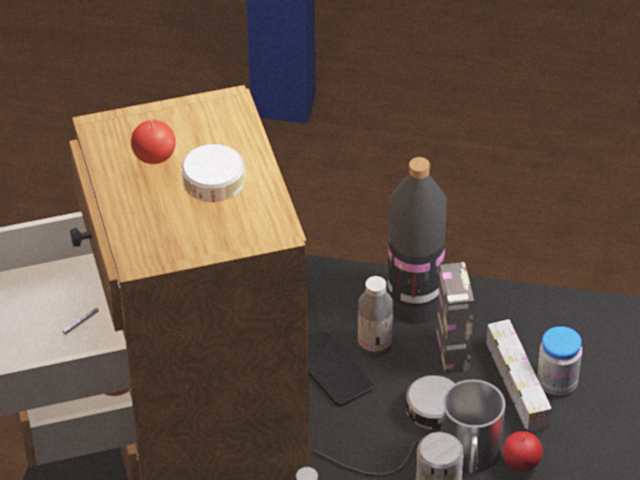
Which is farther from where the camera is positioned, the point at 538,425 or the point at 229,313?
the point at 538,425

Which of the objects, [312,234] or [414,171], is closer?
[414,171]

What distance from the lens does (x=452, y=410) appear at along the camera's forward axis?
10.713 ft

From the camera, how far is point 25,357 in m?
3.065

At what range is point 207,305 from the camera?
2.910m

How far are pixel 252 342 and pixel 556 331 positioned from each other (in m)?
0.560

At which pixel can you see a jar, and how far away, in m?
(559, 361), 3.293 m

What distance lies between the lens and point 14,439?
14.348ft

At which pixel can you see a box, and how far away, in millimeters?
[518,376], 3319 millimeters

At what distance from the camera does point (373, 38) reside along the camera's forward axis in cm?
523.8

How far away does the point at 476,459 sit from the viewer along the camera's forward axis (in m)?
3.173

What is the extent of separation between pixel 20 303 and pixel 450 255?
1745mm

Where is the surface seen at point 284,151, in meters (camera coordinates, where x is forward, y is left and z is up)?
(4.961, 0.081, 0.203)

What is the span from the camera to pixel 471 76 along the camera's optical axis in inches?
202.29

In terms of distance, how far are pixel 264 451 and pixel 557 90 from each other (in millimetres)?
2146

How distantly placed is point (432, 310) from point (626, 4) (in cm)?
207.6

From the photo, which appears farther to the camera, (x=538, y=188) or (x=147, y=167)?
(x=538, y=188)

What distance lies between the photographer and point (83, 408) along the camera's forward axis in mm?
3157

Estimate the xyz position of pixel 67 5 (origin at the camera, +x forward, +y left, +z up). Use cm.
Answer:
(533.4, 62.3, 57.9)
